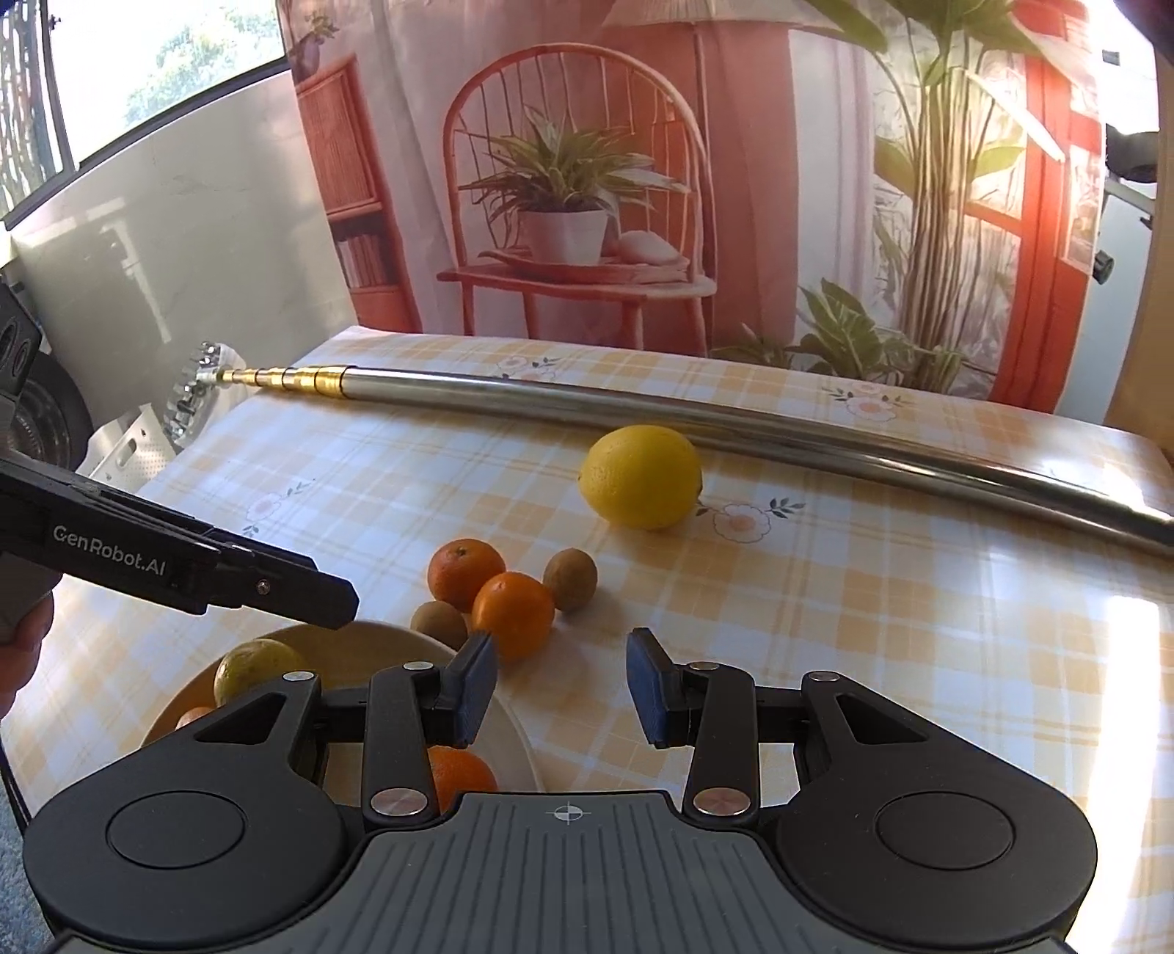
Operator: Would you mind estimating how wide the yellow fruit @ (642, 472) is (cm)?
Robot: 6.1
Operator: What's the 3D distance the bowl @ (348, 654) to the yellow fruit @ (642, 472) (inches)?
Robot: 6.3
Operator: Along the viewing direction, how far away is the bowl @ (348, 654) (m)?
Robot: 0.227
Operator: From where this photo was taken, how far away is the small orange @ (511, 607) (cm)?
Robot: 22.2
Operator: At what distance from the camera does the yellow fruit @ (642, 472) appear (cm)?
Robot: 25.8
